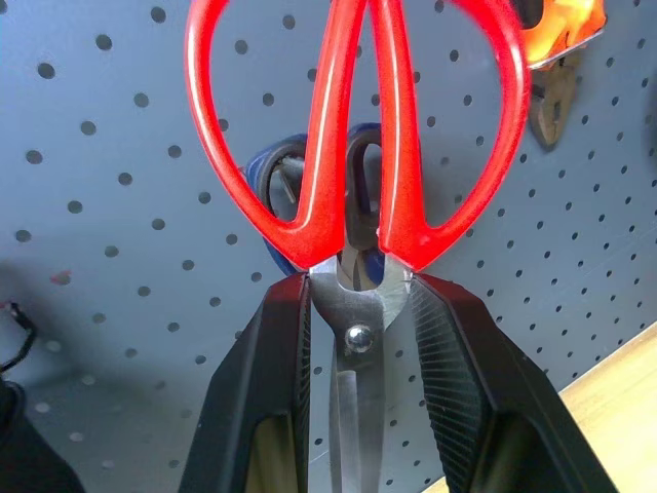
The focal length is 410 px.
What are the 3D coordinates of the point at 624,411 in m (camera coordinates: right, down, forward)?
(0.206, 0.114, 0.279)

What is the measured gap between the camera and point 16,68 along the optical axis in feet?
0.486

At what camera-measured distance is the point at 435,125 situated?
205mm

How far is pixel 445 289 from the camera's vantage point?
9.0 centimetres

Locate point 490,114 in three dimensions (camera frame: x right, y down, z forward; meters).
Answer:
(0.085, -0.071, 0.211)

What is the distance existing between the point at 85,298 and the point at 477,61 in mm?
220

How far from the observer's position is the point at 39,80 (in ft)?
0.496

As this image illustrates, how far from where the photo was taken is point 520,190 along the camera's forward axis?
233 mm

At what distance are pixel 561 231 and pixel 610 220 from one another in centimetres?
4.2

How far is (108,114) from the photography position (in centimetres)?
16.1

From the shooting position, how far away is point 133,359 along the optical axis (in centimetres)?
20.2

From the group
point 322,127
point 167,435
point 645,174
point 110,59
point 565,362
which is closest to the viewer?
point 322,127

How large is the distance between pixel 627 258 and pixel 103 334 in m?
0.333

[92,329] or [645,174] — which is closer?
[92,329]

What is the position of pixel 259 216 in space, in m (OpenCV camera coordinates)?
(-0.017, -0.008, 0.100)

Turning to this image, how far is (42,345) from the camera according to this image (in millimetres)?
184

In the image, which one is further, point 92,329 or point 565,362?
point 565,362

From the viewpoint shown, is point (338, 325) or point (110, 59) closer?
point (338, 325)

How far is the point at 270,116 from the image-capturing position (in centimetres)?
18.0

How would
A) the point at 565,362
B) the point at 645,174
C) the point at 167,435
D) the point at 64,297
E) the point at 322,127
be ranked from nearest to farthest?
the point at 322,127 → the point at 64,297 → the point at 167,435 → the point at 645,174 → the point at 565,362

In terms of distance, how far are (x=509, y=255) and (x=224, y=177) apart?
0.201 m

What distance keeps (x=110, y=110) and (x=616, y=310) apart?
13.56 inches

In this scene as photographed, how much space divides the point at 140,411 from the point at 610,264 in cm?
31.2
